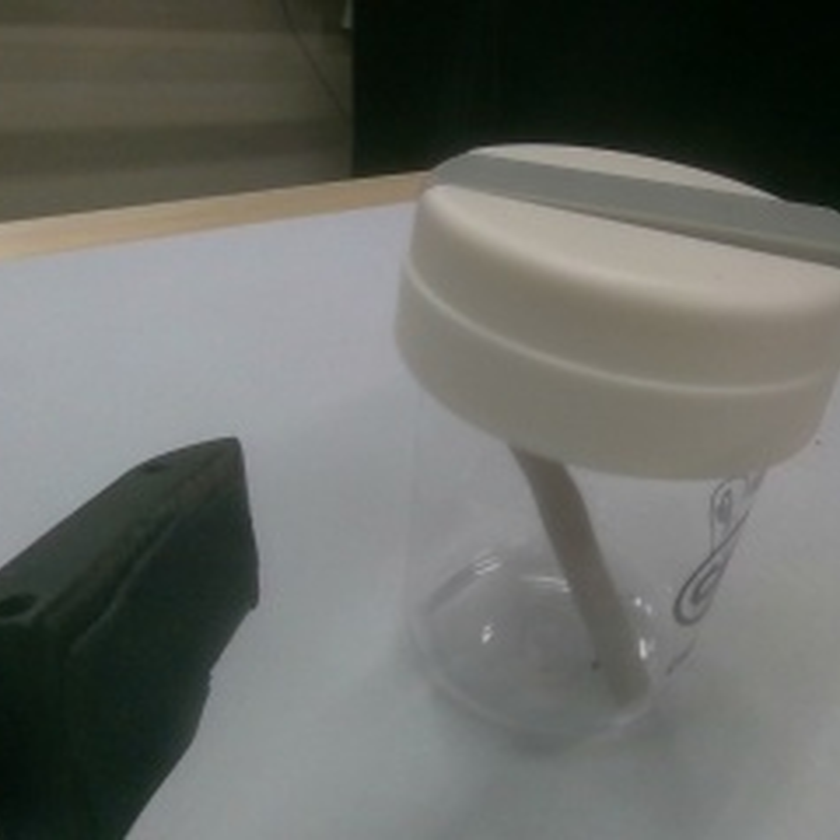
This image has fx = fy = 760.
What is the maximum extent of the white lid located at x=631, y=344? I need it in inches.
3
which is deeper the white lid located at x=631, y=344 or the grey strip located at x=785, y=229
grey strip
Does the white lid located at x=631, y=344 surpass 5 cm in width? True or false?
false
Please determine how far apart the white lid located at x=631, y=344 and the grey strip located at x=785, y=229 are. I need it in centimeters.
4
